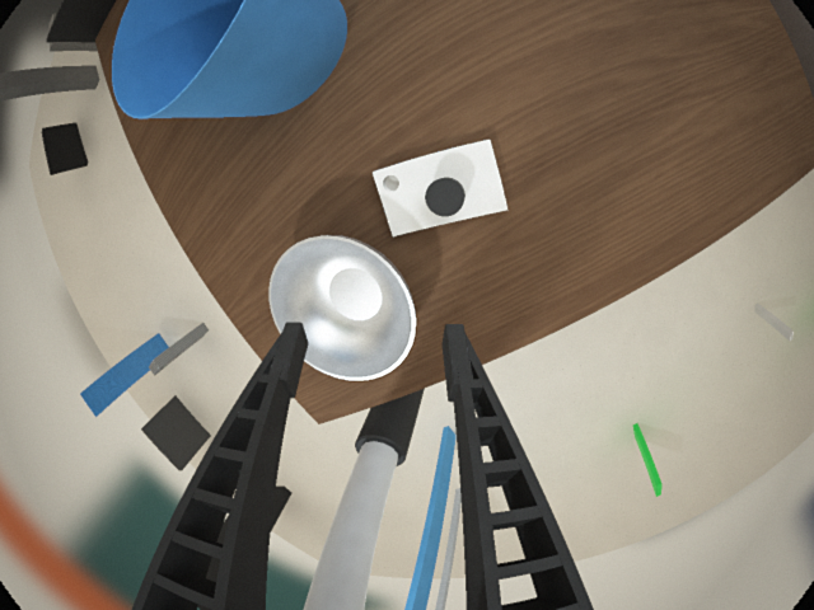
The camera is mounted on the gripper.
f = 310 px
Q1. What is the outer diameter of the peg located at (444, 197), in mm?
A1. 36 millimeters

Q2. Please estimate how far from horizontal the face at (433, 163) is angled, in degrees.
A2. 0 deg

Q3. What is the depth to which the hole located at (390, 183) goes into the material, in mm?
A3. 11 millimeters

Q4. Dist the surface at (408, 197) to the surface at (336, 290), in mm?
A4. 148 millimeters

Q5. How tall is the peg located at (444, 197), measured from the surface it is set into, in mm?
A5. 26 millimeters

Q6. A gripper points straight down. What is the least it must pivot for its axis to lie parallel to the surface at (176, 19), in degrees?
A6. 2 deg

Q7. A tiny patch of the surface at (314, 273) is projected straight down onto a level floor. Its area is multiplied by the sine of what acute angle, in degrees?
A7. 53 deg

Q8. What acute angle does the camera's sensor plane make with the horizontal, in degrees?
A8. 28 deg

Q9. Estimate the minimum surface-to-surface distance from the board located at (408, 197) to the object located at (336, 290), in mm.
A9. 23 millimeters

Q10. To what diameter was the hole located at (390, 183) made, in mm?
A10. 17 millimeters

